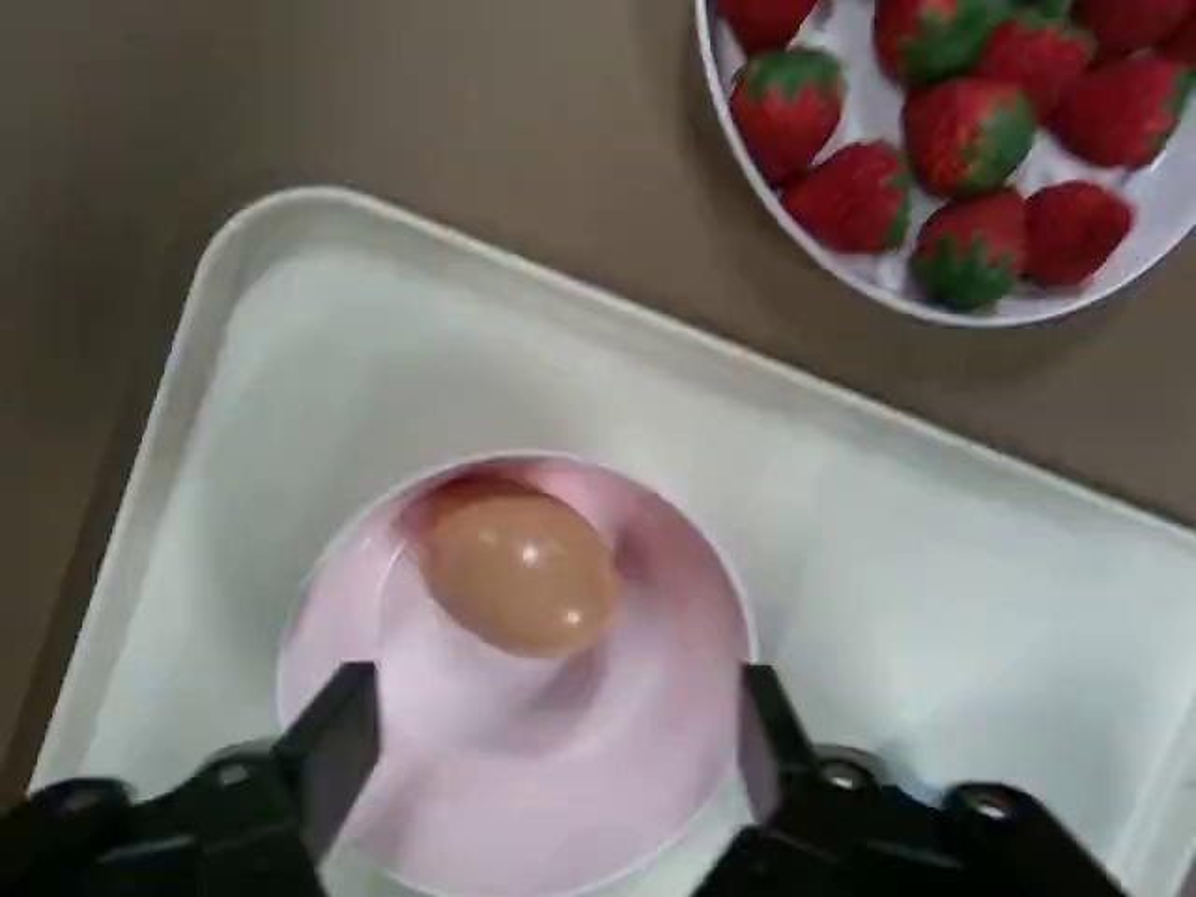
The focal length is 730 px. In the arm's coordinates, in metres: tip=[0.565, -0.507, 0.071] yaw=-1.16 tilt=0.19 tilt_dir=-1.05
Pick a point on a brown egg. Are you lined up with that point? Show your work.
Brown egg: at (516, 565)
Where the gripper would land: (554, 663)
Gap right in the picture: about -0.008 m
Gap up in the picture: about 0.025 m
Picture right, in the arm's axes = (cos(yaw), sin(yaw)) = (cos(-1.16), sin(-1.16)) = (0.399, -0.917)
Picture up, in the arm's axes = (-sin(yaw), cos(yaw)) = (0.917, 0.399)
Move = gap right * picture right + gap up * picture up = -0.008 * (0.399, -0.917) + 0.025 * (0.917, 0.399) = (0.020, 0.017) m
Goal = tip + move = (0.565, -0.507) + (0.020, 0.017) = (0.585, -0.490) m
Length of the move = sqrt(0.020^2 + 0.017^2) = 0.026 m
Lined up (within 0.02 m)? 0.026 >= 0.02, so no
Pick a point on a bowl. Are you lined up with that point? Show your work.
Bowl: at (533, 776)
Where the gripper would land: (554, 663)
Gap right in the picture: about -0.003 m
Gap up in the picture: about -0.047 m
Picture right, in the arm's axes = (cos(yaw), sin(yaw)) = (cos(-1.16), sin(-1.16)) = (0.399, -0.917)
Picture up, in the arm's axes = (-sin(yaw), cos(yaw)) = (0.917, 0.399)
Move = gap right * picture right + gap up * picture up = -0.003 * (0.399, -0.917) + (-0.047) * (0.917, 0.399) = (-0.044, -0.016) m
Goal = tip + move = (0.565, -0.507) + (-0.044, -0.016) = (0.521, -0.523) m
Length of the move = sqrt((-0.044)^2 + (-0.016)^2) = 0.047 m
Lined up (within 0.02 m)? 0.047 >= 0.02, so no
